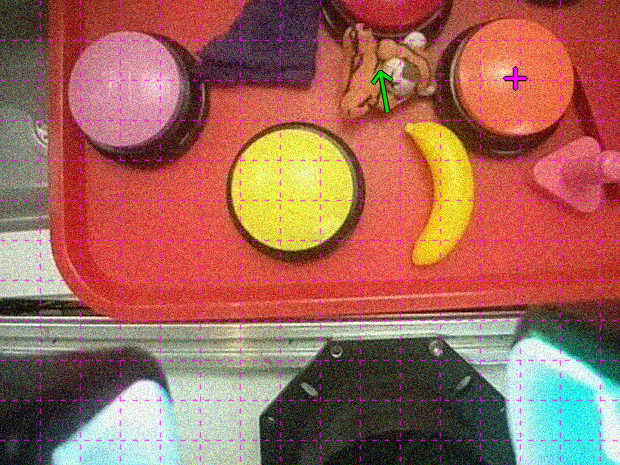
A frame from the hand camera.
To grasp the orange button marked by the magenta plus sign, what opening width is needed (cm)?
about 7.6 centimetres

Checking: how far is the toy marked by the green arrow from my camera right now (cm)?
about 26.6 centimetres

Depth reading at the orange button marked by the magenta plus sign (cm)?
about 25.9 centimetres

